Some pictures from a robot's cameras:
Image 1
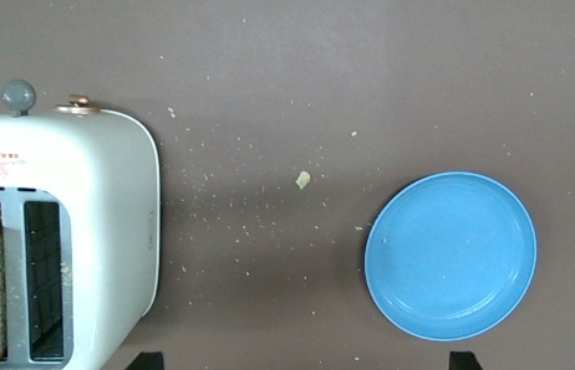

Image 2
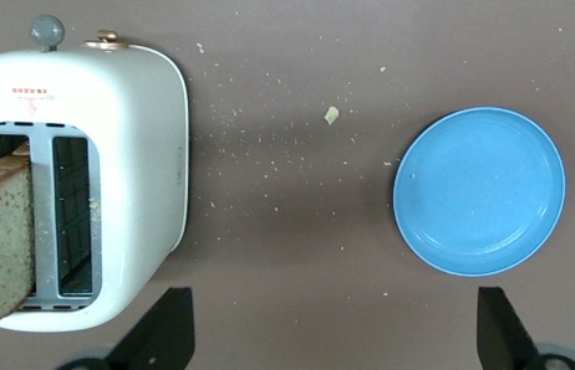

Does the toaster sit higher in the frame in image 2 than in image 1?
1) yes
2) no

1) yes

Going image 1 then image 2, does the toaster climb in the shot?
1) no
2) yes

2) yes

